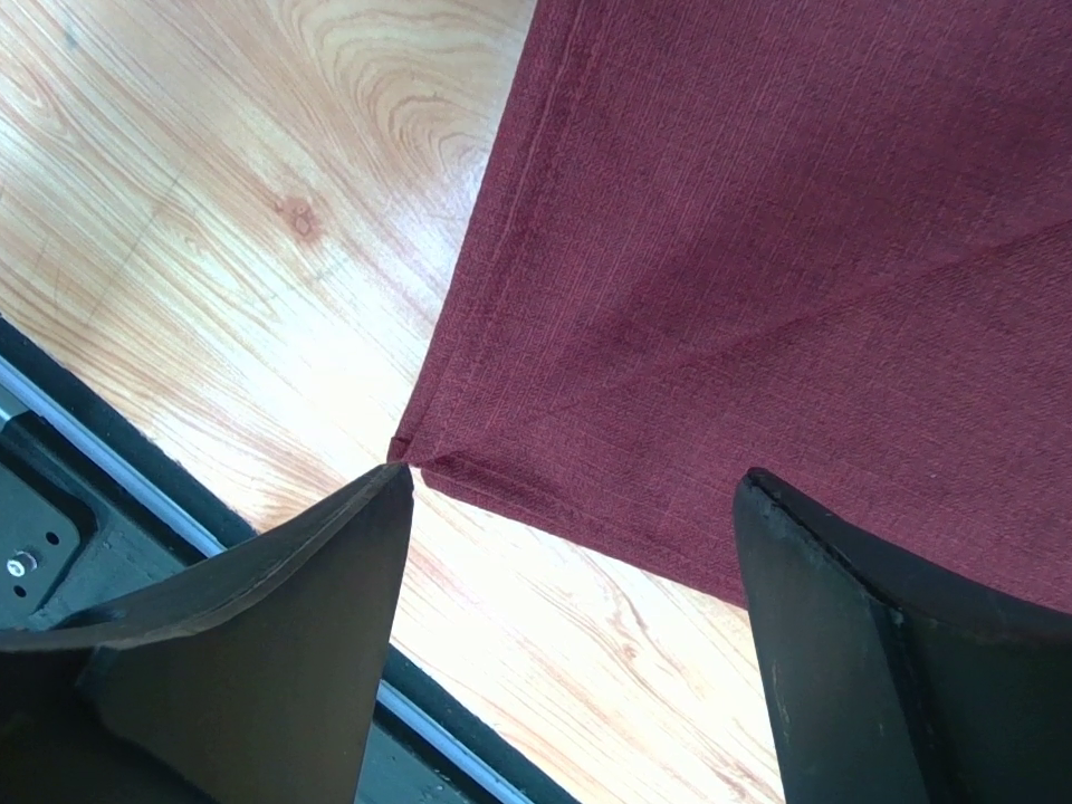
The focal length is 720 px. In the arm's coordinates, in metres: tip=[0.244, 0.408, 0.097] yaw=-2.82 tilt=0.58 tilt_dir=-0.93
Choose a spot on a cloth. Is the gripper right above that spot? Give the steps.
Cloth: pixel (879, 249)
Spot straight below the gripper: (621, 371)
Offset right in the picture ≈ 0.070 m
Offset up in the picture ≈ 0.039 m
Picture right, in the arm's axes = (cos(yaw), sin(yaw)) = (cos(-2.82), sin(-2.82)) = (-0.949, -0.316)
Picture up, in the arm's axes = (-sin(yaw), cos(yaw)) = (0.316, -0.949)
Move = offset right * picture right + offset up * picture up = 0.070 * (-0.949, -0.316) + 0.039 * (0.316, -0.949) = (-0.054, -0.059) m
New position = tip + move = (0.244, 0.408) + (-0.054, -0.059) = (0.190, 0.349) m
Length of the move = sqrt((-0.054)^2 + (-0.059)^2) = 0.080 m
Lined up (within 0.02 m)? 0.080 >= 0.02, so no
